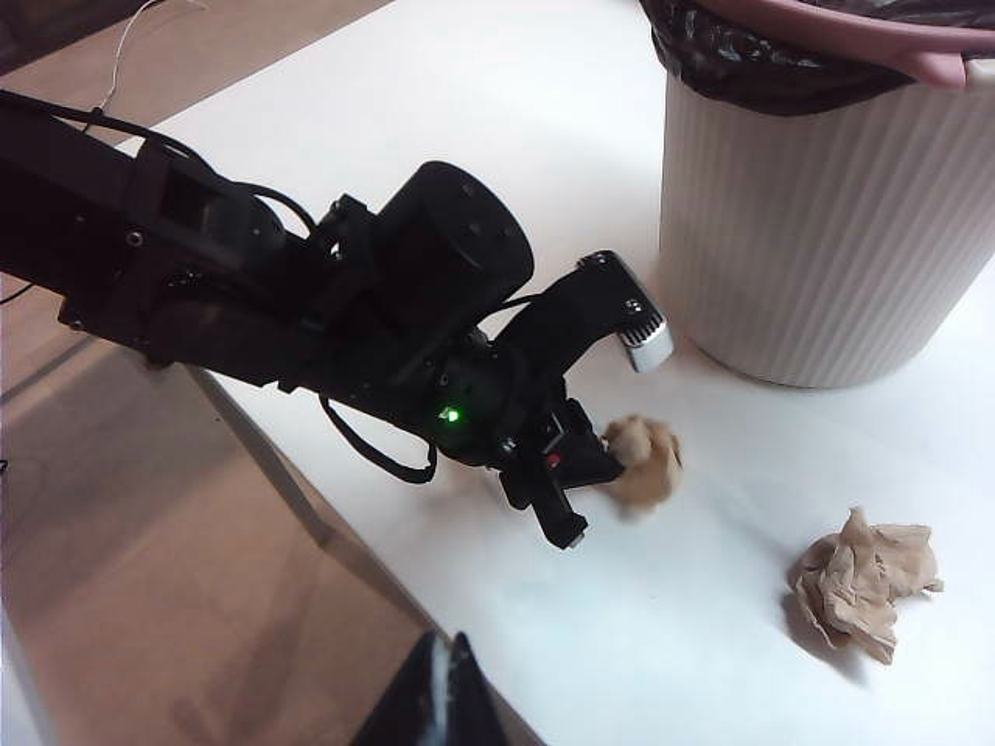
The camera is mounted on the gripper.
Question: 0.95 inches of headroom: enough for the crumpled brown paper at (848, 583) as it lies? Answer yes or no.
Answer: No.

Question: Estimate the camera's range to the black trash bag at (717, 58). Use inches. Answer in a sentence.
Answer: It's roughly 11.1 inches from the lens.

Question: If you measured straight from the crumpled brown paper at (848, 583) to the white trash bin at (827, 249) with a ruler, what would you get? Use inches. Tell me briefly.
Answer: Looks like 6.7 inches.

